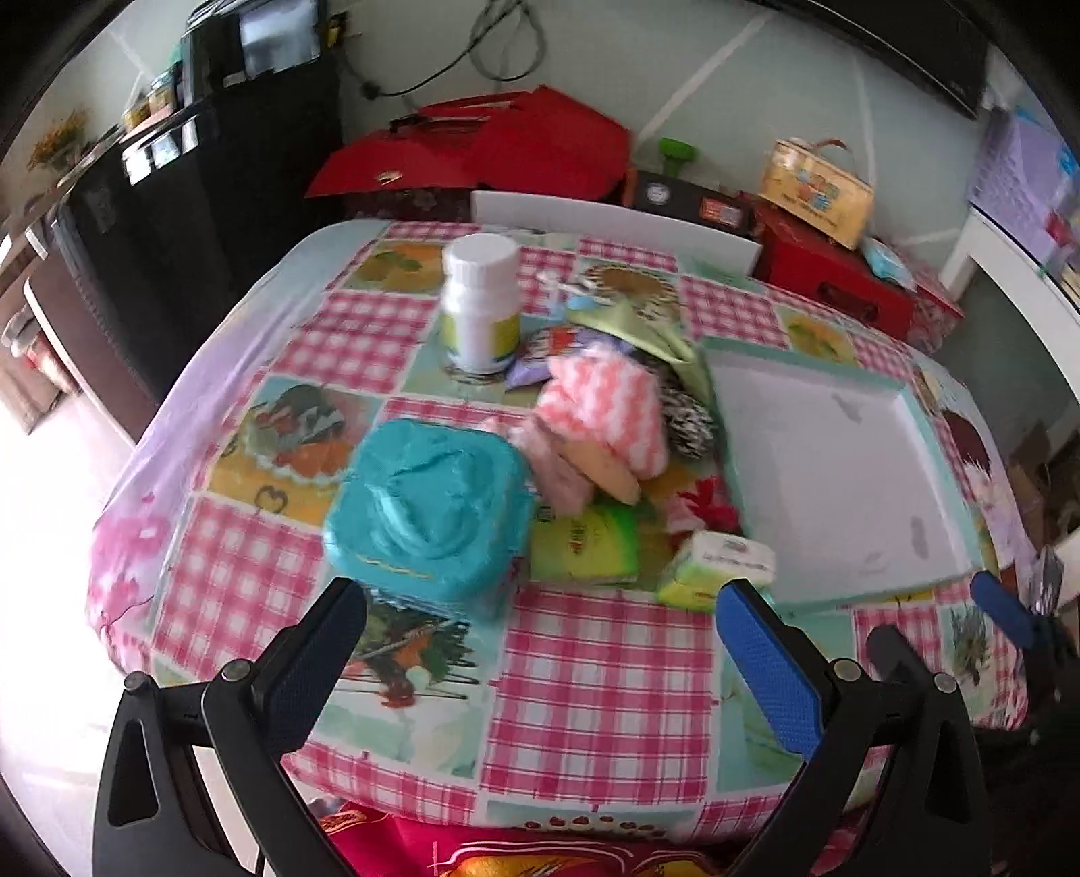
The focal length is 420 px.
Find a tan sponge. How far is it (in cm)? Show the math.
Position in the image: (603, 468)
Opposite edges: (569, 438), (638, 499)
Size in the image = sqrt((638 - 569)^2 + (499 - 438)^2) = 92 px
Real size ≈ 5.1 cm
Depth = focal length * real size / size in the image = 420 * 5.1 / 92 = 23.3 cm
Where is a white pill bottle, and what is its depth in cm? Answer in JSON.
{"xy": [481, 303], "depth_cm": 26.7}
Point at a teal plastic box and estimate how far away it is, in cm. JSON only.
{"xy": [428, 516], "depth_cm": 16.0}
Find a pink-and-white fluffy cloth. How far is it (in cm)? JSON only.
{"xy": [607, 411], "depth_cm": 23.6}
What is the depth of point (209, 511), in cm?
23.1
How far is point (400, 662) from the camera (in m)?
0.203
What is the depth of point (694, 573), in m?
0.186
